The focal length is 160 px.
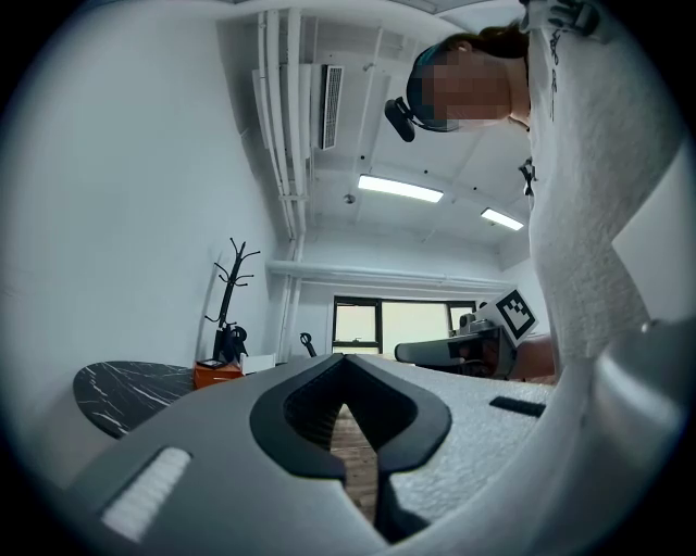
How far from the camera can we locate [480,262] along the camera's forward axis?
11.732ft

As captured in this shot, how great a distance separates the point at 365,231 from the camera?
11.192 ft

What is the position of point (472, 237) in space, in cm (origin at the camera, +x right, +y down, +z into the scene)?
(326.8, -90.4, 354.3)

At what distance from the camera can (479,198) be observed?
8.352 feet

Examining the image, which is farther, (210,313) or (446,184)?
(446,184)

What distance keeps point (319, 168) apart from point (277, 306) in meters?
2.34

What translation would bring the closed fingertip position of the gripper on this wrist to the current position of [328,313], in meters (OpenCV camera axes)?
(-0.300, 0.679, 2.743)

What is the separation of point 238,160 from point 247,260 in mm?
1129

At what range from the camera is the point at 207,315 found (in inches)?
43.65

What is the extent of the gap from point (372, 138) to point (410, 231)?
223.1 cm

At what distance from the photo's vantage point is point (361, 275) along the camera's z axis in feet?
8.60

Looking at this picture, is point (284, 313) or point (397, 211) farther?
point (397, 211)

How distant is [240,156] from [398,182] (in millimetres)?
1874

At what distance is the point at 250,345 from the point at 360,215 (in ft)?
9.99

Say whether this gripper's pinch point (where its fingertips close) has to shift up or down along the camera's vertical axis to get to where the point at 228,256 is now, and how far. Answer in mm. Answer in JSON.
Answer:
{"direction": "up", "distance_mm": 208}

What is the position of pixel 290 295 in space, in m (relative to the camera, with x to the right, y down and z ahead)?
(-0.930, 0.404, 2.701)

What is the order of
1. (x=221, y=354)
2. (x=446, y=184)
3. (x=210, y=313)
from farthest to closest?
(x=446, y=184), (x=210, y=313), (x=221, y=354)

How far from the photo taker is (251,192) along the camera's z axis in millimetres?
1705

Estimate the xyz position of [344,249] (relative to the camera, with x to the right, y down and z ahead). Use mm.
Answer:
(-23, -449, 3129)

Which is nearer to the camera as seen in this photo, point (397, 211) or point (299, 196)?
point (299, 196)

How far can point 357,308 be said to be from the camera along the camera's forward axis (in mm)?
3203

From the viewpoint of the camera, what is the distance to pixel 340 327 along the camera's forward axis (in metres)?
3.01

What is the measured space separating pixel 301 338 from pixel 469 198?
3.78 metres

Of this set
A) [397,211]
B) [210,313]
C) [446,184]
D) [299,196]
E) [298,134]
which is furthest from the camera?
[397,211]

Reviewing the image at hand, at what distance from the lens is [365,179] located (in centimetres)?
192.9

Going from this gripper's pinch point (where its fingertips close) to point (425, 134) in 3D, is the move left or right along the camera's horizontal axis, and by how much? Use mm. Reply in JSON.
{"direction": "right", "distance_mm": 1154}

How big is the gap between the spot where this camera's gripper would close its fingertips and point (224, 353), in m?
1.43
